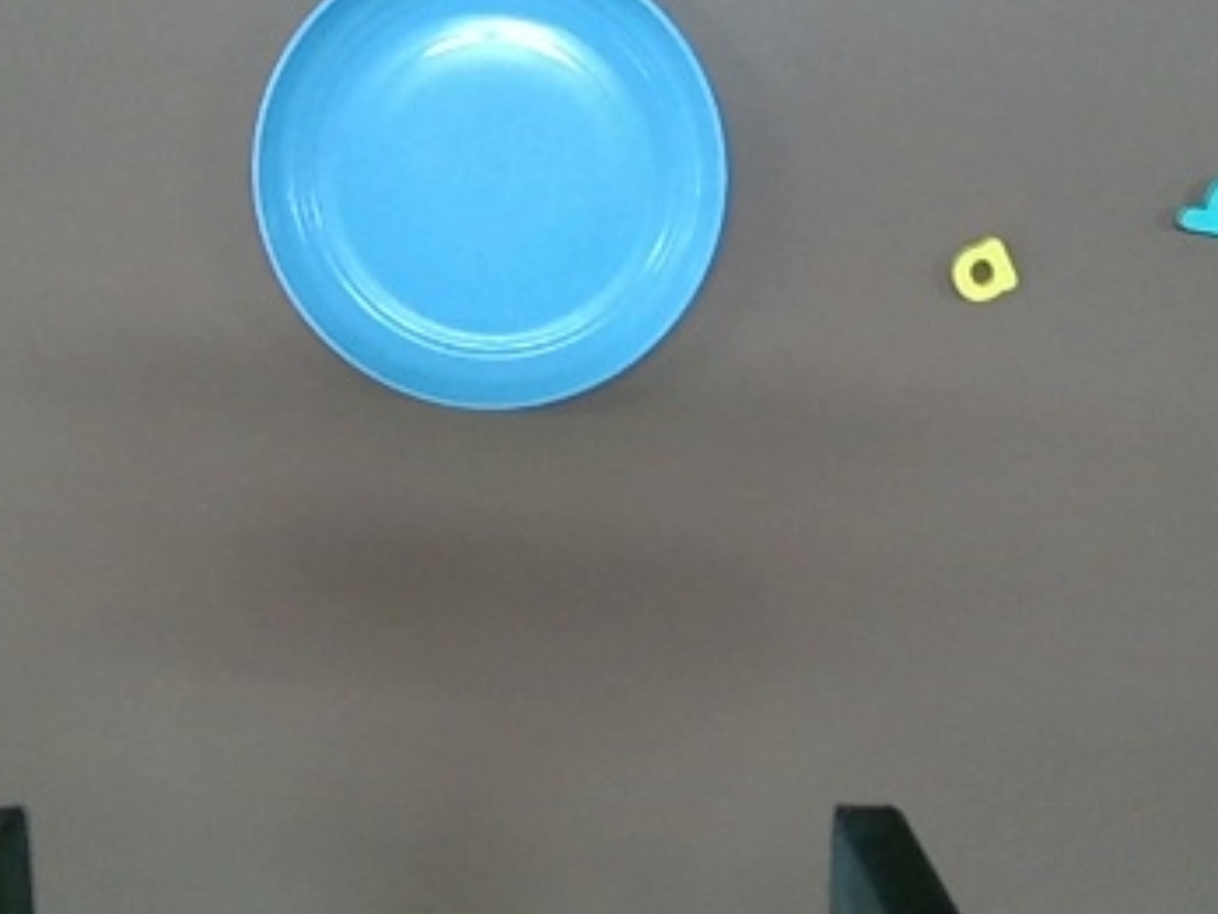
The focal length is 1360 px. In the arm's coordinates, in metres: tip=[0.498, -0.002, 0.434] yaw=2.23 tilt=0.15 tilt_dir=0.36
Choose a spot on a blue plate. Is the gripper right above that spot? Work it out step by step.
Blue plate: at (491, 159)
Spot straight below the gripper: (541, 234)
Offset right in the picture ≈ -0.021 m
Offset up in the picture ≈ 0.033 m
Picture right, in the arm's axes = (cos(yaw), sin(yaw)) = (cos(2.23), sin(2.23)) = (-0.612, 0.790)
Picture up, in the arm's axes = (-sin(yaw), cos(yaw)) = (-0.790, -0.612)
Move = offset right · picture right + offset up · picture up = -0.021 · (-0.612, 0.790) + 0.033 · (-0.790, -0.612) = (-0.013, -0.037) m
New position = tip + move = (0.498, -0.002) + (-0.013, -0.037) = (0.485, -0.039) m
Length of the move = √((-0.013)² + (-0.037)²) = 0.039 m
Lined up (within 0.02 m)? 0.039 ≥ 0.02, so no
